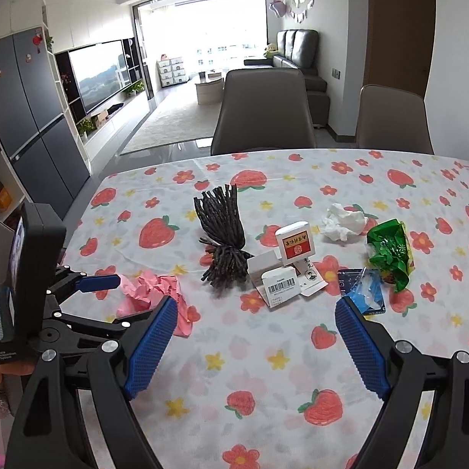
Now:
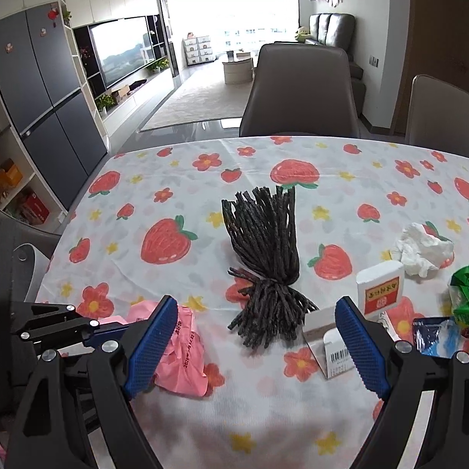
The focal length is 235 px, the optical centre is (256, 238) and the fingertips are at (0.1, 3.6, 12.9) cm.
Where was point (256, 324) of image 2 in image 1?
[217, 269]
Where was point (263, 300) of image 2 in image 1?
[221, 255]
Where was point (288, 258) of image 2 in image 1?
[236, 227]
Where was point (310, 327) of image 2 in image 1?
[253, 270]
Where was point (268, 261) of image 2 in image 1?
[224, 232]
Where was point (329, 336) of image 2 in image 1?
[265, 274]
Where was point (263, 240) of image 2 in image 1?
[220, 220]
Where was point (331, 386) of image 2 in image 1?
[275, 316]
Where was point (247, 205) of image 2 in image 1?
[209, 199]
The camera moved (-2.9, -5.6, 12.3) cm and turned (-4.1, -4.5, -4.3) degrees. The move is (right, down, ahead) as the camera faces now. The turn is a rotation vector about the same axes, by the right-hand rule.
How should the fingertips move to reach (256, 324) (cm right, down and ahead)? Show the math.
Same point in image 1: (217, 269)
Lens distortion: small
Corrected for the turn = (217, 269) rotated by (4.1, 4.5, 4.3) degrees = (234, 250)
Parallax in y = 250 - 324 = -74 px
Pixels from centre = 250 - 238 = 12 px
Depth = (focal length · move down - pixels from centre · move ahead) / parallax = (235 · (-5.6) - 12 · 12.3) / (-74) = (-1316 - 147.6) / (-74) = -1463.6 / (-74) = 19.8 cm
Right of the camera ≈ 0.0 cm
Down from the camera ≈ 7.7 cm
Offset = (right, down, depth) - fingertips = (0.0, 7.7, 19.8) - (0.1, 3.6, 12.9) = (-0.1, 4.1, 6.9) cm
If I closed now, would that point be between the fingertips? no
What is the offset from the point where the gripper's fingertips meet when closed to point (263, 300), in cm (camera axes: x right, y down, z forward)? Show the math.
Same point in image 1: (221, 255)
Lens distortion: small
Corrected for the turn = (221, 255) rotated by (4.1, 4.5, 4.3) degrees = (239, 236)
Parallax in y = 236 - 300 = -64 px
Pixels from centre = 236 - 238 = -2 px
Depth = (focal length · move down - pixels from centre · move ahead) / parallax = (235 · (-5.6) - (-2) · 12.3) / (-64) = (-1316 - (-24.6)) / (-64) = -1291.4 / (-64) = 20.2 cm
Right of the camera = (x - centre x) · depth / focal length = (263 - 256) · 20.2 / 235 = 0.6 cm
Down from the camera = (y - centre y) · depth / focal length = (300 - 238) · 20.2 / 235 = 5.3 cm
Offset = (right, down, depth) - fingertips = (0.6, 5.3, 20.2) - (0.1, 3.6, 12.9) = (0.5, 1.7, 7.3) cm
If I closed now, would that point be between the fingertips? no
